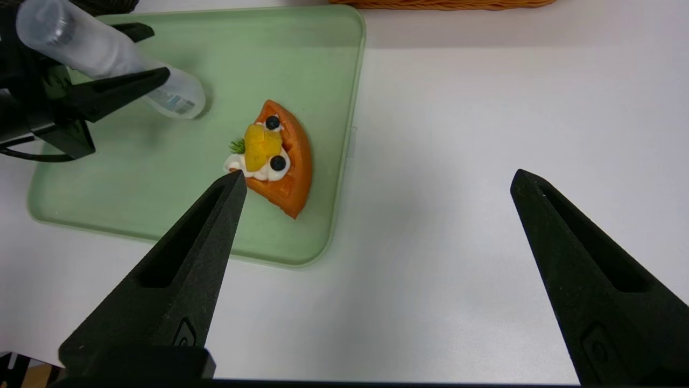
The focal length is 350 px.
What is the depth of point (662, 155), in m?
0.273
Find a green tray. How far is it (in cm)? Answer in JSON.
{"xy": [278, 54], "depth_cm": 38.0}
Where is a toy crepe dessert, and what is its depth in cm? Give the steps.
Location: (271, 152)
Edges: (245, 132), (311, 179)
Apparent span = √((311 − 245)² + (179 − 132)²) = 81 px
True span ≈ 7.0 cm
Depth = focal length × true span / apparent span = 350 × 7.0 / 81 = 30.2 cm
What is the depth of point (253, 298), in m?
0.327
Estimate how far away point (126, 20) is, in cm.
44.2
